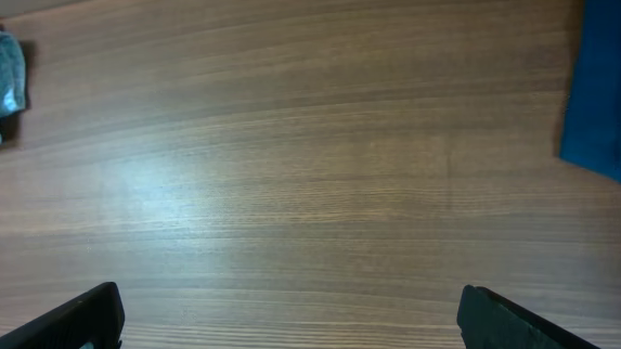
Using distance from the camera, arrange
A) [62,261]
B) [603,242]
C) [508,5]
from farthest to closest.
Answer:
[62,261]
[508,5]
[603,242]

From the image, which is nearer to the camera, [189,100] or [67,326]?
[67,326]

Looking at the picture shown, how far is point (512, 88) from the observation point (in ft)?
1.379

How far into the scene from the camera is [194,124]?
488mm

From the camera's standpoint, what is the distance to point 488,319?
0.276ft

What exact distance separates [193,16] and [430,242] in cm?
45.5

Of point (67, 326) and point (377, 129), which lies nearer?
point (67, 326)

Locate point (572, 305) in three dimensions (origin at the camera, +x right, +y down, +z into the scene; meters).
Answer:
(0.275, 0.137, 0.376)

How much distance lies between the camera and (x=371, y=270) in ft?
1.369

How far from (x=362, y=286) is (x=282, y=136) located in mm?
212

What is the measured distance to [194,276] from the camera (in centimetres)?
45.5

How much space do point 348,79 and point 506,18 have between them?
0.203 m

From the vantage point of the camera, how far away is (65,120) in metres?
0.530

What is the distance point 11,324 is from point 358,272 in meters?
0.508

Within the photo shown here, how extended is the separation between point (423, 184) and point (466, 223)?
0.211ft

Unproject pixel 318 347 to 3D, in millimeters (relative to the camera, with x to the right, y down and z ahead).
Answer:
(9, 203, 414)

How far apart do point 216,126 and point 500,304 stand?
44.7 cm

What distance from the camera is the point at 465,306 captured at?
9.5 cm

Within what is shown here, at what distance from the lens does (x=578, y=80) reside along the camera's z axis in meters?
0.399

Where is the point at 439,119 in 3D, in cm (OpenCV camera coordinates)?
(15.6, -6.6, 43.0)

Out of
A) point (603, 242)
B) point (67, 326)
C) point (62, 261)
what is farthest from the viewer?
point (62, 261)

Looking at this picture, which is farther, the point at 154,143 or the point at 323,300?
the point at 154,143

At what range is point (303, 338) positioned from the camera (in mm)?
418
